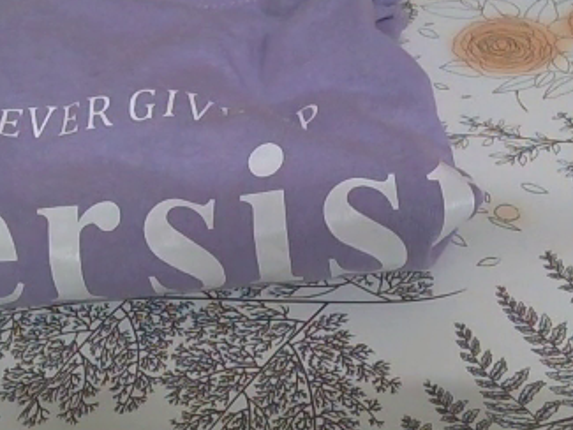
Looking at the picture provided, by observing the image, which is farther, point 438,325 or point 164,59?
point 164,59

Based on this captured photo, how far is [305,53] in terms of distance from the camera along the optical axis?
0.226 m

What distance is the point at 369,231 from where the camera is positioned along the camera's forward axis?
186 millimetres

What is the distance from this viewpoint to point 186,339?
0.198 meters

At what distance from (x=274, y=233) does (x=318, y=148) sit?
27mm

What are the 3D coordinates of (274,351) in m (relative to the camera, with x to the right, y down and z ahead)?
(-0.004, 0.039, 0.192)

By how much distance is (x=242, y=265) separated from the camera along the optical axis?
191mm

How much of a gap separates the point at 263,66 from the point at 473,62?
9.6 centimetres

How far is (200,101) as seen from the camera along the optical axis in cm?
20.8

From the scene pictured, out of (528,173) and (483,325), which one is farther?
(528,173)

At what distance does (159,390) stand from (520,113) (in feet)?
0.526

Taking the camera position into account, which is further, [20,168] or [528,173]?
[528,173]

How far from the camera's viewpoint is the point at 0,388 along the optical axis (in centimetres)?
19.1

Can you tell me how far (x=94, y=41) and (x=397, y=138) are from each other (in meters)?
0.105

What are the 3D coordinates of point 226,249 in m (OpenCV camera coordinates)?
(-0.017, 0.010, 0.189)

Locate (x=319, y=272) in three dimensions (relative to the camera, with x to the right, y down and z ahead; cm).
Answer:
(0.9, 1.6, 19.4)

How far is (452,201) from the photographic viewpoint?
18.5cm

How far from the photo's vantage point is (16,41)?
0.230 meters

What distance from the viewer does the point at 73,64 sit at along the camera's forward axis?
22.0cm

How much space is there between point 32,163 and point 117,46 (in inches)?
2.00

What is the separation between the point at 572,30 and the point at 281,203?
0.546ft
